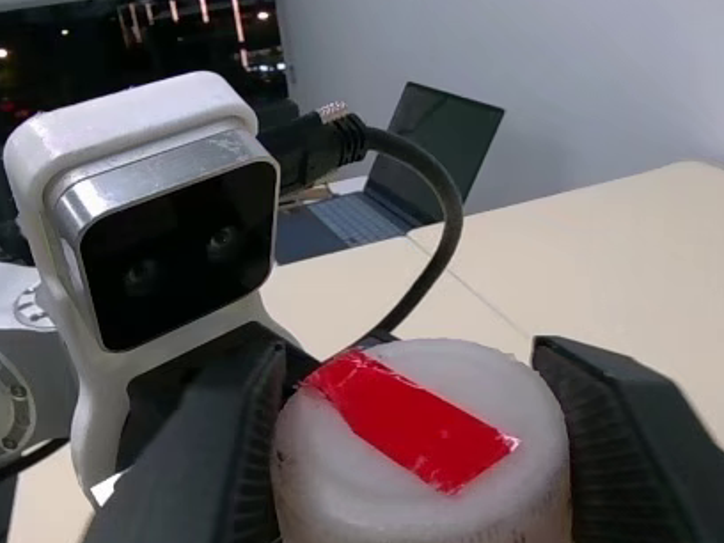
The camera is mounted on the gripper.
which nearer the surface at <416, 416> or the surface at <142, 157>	the surface at <416, 416>
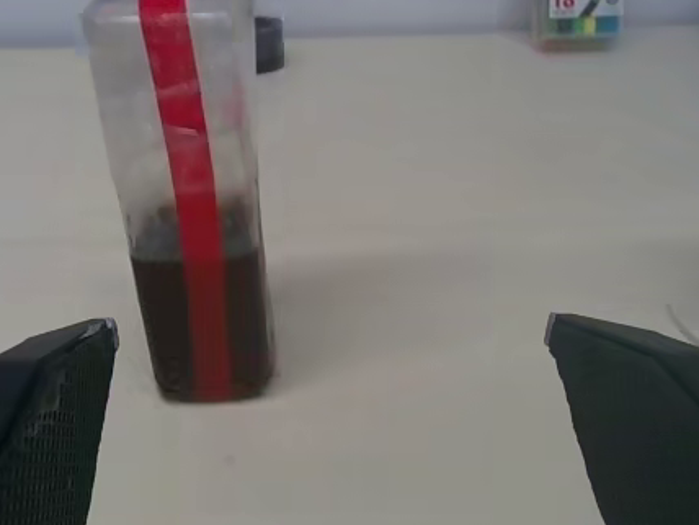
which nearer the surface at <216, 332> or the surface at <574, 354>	the surface at <574, 354>
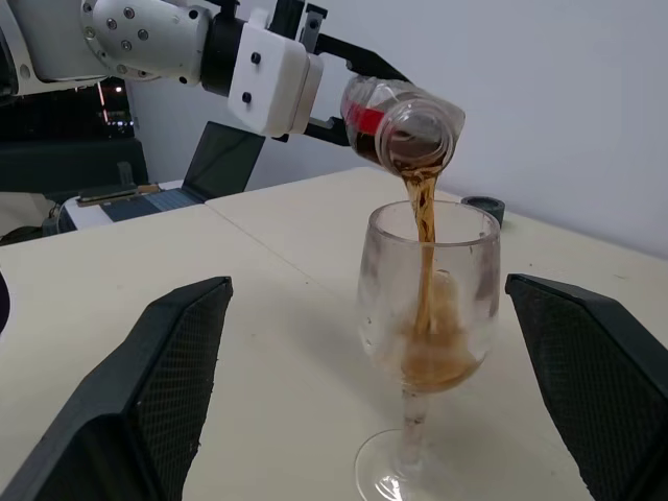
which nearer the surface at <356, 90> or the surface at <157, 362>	the surface at <157, 362>
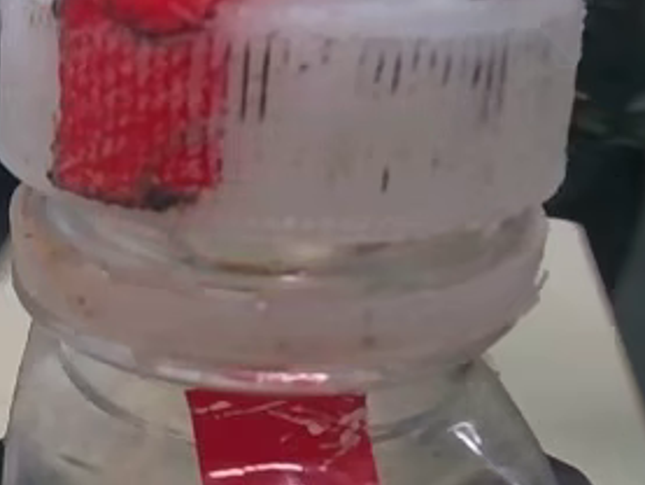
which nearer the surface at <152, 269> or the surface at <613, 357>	the surface at <152, 269>
